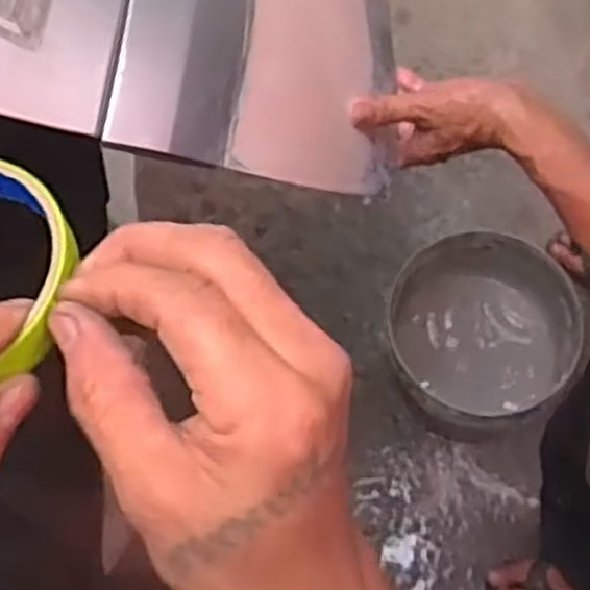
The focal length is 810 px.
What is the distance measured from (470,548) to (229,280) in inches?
47.83

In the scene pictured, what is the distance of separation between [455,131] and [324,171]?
0.354 ft

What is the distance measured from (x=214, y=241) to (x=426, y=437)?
122.9 centimetres

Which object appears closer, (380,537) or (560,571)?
(560,571)

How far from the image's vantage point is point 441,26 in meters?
1.722

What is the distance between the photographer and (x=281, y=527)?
0.244 meters

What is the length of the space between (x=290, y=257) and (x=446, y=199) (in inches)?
12.98

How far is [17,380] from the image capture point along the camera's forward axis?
0.853 ft

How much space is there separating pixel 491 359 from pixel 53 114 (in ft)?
3.444

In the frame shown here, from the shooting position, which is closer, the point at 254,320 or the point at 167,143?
the point at 254,320

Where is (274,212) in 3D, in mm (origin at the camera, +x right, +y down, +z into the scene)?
(-40, -166, 1617)

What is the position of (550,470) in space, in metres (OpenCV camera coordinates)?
(0.346, 0.236, 1.107)

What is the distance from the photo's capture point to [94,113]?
1.276ft

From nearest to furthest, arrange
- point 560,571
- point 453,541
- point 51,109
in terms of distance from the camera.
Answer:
point 51,109 < point 560,571 < point 453,541

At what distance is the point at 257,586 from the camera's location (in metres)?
0.253

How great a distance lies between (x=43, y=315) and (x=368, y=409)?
1.217 metres

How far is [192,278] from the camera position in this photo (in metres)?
0.245

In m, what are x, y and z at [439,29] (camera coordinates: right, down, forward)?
(0.316, -0.582, 1.721)

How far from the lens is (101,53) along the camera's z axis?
1.287ft

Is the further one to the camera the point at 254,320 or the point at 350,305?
the point at 350,305

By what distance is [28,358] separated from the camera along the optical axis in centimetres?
26.1

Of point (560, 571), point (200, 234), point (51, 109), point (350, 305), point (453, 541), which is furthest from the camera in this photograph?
point (350, 305)

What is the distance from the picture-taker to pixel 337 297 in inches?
61.05
